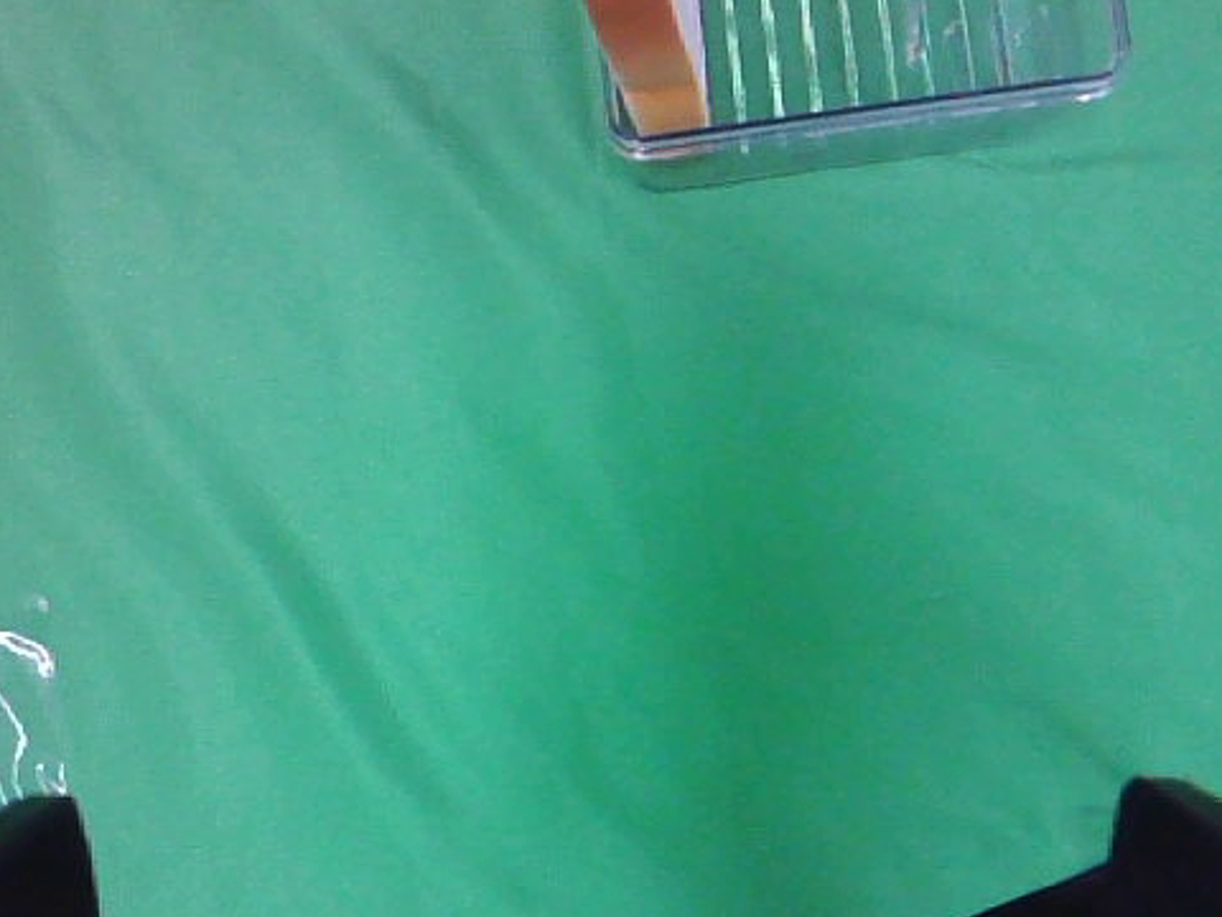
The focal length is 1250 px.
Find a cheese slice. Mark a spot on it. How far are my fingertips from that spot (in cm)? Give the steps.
Where the fingertips would meet: pixel (597, 875), depth ≈ 12.1 cm
Cheese slice: pixel (650, 34), depth ≈ 30.2 cm
Forward = object depth − fingertip depth = 30.2 − 12.1 = 18.1 cm
Right of the fingertips ≈ 1.2 cm
Down from the fingertips ≈ -15.4 cm
Total distance = √(forward² + right² + down²) = √(18.1² + 1.2² + (-15.4)²) = 23.8 cm
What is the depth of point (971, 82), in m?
0.370
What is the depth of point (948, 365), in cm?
36.5
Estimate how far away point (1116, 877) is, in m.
0.119
